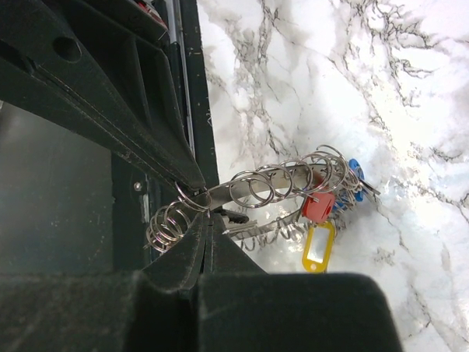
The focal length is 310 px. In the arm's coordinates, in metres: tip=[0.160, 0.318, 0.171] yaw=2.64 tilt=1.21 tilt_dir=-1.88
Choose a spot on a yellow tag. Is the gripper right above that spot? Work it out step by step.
Yellow tag: at (319, 247)
Spot straight below the gripper: (294, 244)
Offset right in the image ≈ 0.022 m
Offset up in the image ≈ -0.004 m
Image right, in the arm's axes = (cos(yaw), sin(yaw)) = (cos(2.64), sin(2.64)) = (-0.877, 0.481)
Image up, in the arm's axes = (-sin(yaw), cos(yaw)) = (-0.481, -0.877)
Move = offset right × image right + offset up × image up = 0.022 × (-0.877, 0.481) + (-0.004) × (-0.481, -0.877) = (-0.017, 0.014) m
Goal = tip + move = (0.160, 0.318) + (-0.017, 0.014) = (0.143, 0.332) m
Distance to move = √((-0.017)² + 0.014²) = 0.022 m
Lined up (within 0.02 m)? 0.022 ≥ 0.02, so no
